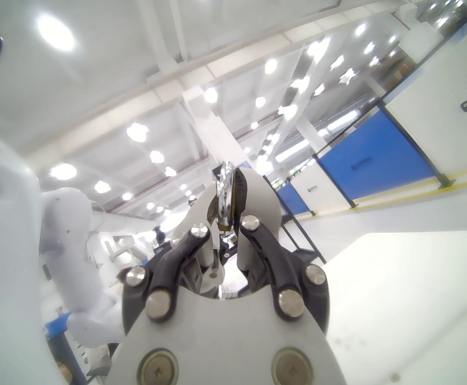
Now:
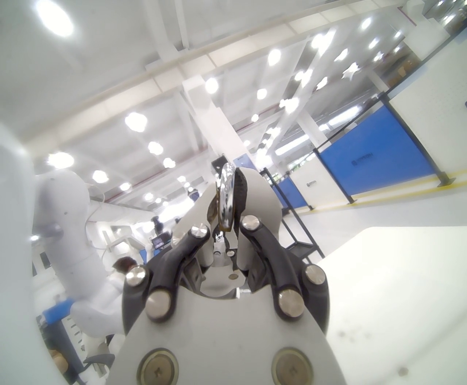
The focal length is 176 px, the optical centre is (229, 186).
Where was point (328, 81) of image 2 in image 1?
[325, 87]
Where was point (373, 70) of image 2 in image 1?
[370, 75]
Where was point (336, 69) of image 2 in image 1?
[333, 75]
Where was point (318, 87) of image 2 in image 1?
[315, 93]
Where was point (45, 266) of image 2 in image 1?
[47, 278]
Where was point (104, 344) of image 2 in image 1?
[107, 356]
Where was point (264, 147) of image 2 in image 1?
[264, 153]
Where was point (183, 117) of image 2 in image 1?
[184, 126]
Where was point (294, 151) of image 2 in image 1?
[295, 157]
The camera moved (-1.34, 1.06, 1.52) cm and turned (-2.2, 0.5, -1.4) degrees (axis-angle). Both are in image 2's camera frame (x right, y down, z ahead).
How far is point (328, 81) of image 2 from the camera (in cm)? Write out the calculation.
Match in image 1: (325, 87)
Lens distortion: too large to triangulate
Depth by eye ≈ 503.5 cm
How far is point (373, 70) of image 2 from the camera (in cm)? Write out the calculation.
Match in image 1: (370, 75)
Lens distortion: too large to triangulate
Depth by eye ≈ 509.5 cm
